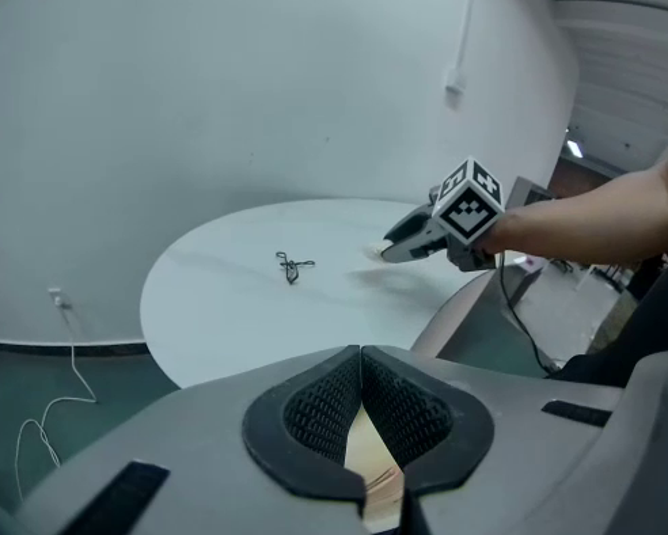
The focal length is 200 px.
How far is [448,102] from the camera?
0.650 metres

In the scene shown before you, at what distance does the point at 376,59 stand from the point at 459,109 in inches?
18.90

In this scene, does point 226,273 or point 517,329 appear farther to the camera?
point 517,329

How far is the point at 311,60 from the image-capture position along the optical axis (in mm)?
452

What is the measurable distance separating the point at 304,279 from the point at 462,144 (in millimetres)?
1032

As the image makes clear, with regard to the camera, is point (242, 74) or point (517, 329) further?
point (517, 329)

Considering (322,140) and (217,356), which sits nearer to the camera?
(217,356)

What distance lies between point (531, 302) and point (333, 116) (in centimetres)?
291.9

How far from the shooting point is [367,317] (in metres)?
0.331

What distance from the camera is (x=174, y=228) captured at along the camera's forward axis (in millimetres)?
628

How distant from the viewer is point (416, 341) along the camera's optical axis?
302 millimetres

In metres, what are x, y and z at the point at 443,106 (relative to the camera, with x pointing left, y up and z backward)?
(-0.466, 0.693, -0.657)

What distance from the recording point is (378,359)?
9.5 cm

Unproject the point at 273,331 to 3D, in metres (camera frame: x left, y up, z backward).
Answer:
(0.086, -0.093, -0.287)

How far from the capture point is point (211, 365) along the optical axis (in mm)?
230

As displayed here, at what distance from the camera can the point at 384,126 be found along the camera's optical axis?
657mm

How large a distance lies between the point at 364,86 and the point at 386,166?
32.2 cm
